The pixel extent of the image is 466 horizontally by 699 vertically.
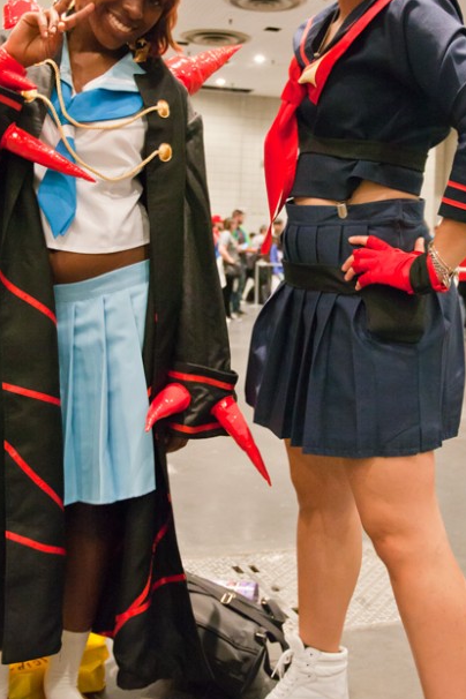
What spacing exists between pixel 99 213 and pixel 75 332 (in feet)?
0.75

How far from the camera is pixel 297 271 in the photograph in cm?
156

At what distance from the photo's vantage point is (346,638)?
7.42 feet

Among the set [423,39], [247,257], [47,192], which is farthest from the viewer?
[247,257]

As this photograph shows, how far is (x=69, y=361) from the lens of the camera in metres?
1.62

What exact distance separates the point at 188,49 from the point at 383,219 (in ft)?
45.5

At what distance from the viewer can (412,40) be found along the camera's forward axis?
133cm

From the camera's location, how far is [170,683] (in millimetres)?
2018

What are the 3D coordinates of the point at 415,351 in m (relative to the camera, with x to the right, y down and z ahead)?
(0.30, 0.00, 1.42)

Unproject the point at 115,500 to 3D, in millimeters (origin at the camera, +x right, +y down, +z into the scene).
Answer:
(-221, 284, 1620)

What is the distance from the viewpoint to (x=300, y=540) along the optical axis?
5.74 ft

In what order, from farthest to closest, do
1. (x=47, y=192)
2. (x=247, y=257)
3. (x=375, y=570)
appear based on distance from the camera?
1. (x=247, y=257)
2. (x=375, y=570)
3. (x=47, y=192)

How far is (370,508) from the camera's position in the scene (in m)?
1.44

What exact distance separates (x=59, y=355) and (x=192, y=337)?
0.84ft

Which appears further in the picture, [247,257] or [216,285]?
[247,257]

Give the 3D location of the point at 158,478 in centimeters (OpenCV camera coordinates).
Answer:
(-15, 26, 172)

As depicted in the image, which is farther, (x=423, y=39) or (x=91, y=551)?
(x=91, y=551)

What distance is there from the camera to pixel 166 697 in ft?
6.44

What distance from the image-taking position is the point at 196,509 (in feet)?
11.1

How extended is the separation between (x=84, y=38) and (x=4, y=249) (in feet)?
1.43

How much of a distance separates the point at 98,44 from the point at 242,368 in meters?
5.51

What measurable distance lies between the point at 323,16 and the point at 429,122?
0.34m

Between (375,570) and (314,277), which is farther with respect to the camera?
(375,570)
